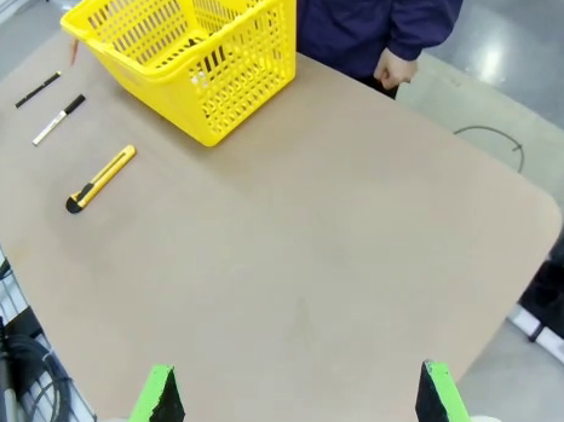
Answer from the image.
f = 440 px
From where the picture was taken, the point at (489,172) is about 21.1 inches away.
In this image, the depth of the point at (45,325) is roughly 21.7 inches.
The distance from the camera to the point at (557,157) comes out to 61.3 inches.
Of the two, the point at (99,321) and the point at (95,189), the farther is the point at (95,189).
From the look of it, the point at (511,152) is 63.3 inches from the camera.
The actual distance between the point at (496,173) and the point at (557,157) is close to 52.7 inches.
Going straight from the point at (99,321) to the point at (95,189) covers 8.5 inches.
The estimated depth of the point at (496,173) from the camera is 21.0 inches.
